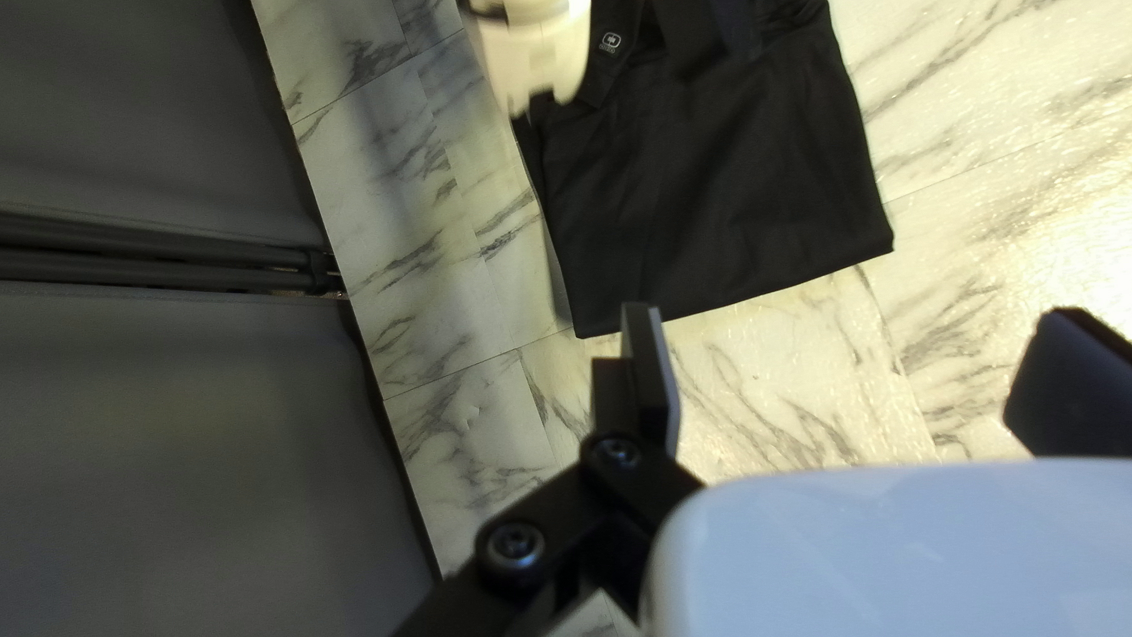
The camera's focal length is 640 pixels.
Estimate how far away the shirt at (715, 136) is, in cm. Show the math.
Physical size ≈ 27.7 cm
Endpoints: (536, 190), (855, 95)
Apparent size = √((855 - 536)² + (190 - 95)²) = 333 px
Depth = focal length × physical size / apparent size = 640 × 27.7 / 333 = 53.2 cm
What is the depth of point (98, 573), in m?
0.372
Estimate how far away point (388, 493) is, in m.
0.634
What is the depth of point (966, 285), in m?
0.495
